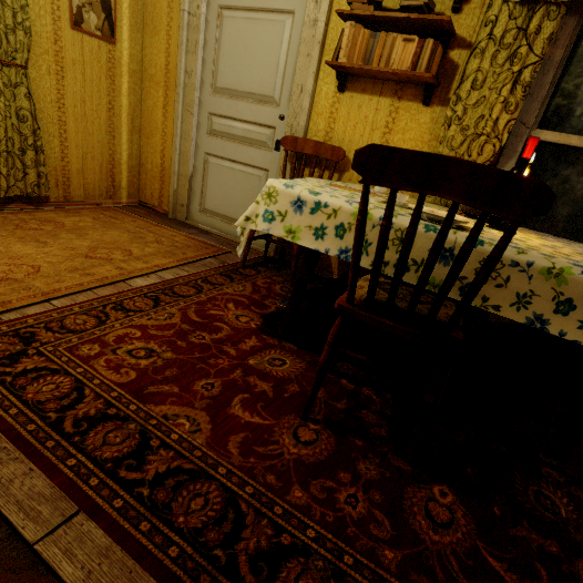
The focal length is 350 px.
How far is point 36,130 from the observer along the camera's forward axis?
124 inches

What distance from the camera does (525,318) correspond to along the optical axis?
1.32 metres

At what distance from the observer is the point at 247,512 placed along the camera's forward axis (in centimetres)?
107

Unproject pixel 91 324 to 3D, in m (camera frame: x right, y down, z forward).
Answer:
(-1.03, 0.17, 1.85)

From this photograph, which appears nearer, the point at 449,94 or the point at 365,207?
the point at 365,207

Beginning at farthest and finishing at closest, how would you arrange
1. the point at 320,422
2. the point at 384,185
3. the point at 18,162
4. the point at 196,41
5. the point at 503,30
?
the point at 196,41
the point at 18,162
the point at 503,30
the point at 320,422
the point at 384,185

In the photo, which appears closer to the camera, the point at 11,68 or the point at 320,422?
the point at 320,422

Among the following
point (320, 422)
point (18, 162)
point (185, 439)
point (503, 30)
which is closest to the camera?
point (185, 439)

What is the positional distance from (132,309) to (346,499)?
1.53 meters

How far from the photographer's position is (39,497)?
101 centimetres

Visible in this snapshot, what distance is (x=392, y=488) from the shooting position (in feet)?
4.12

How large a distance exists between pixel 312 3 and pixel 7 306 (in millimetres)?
2986

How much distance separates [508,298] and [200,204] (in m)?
3.36

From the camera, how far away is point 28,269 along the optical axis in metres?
2.25

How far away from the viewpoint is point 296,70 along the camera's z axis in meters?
3.03

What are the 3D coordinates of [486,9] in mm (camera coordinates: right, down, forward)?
(1245, -1795, 2310)

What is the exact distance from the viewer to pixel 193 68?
11.6 feet

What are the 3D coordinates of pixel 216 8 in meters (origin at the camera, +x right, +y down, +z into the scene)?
(-0.67, -2.54, 3.33)

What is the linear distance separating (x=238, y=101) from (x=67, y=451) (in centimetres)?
325

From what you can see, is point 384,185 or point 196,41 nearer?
point 384,185

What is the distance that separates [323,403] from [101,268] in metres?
1.81

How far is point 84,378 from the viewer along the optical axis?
147cm

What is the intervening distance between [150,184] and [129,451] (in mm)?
3667
